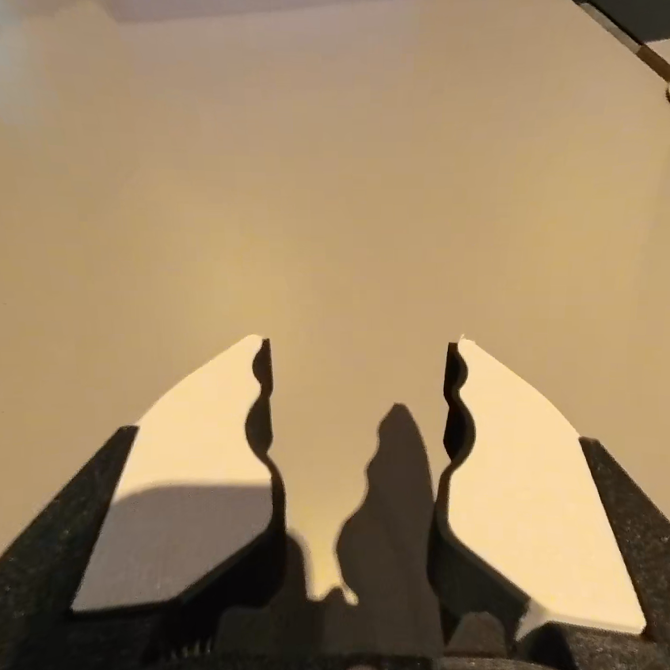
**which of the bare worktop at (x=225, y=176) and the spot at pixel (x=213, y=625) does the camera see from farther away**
the bare worktop at (x=225, y=176)

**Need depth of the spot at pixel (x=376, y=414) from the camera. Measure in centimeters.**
19.6 centimeters

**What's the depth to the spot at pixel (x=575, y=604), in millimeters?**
57 millimeters

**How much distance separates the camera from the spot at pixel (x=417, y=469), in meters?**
0.183 meters

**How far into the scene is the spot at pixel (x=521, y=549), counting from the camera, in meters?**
0.064 meters

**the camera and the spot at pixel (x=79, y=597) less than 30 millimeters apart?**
no

